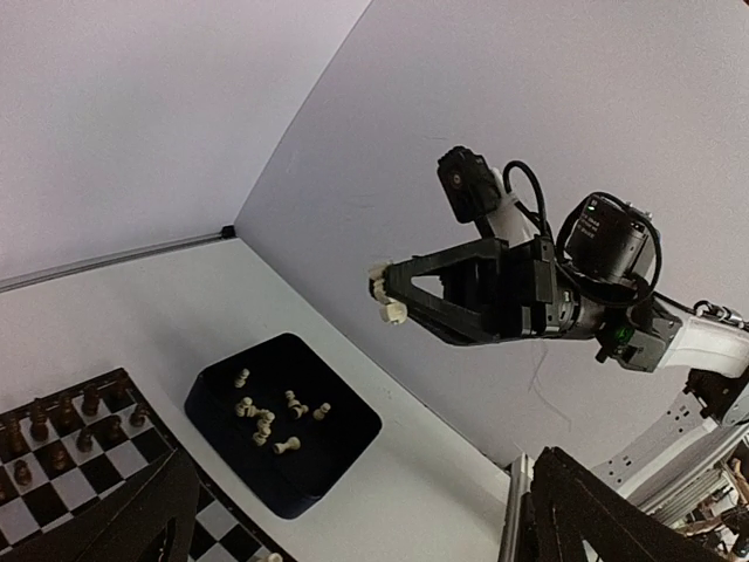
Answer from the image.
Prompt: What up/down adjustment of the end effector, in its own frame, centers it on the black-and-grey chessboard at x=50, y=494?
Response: down: 17.2 cm

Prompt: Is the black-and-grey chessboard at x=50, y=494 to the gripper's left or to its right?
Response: left

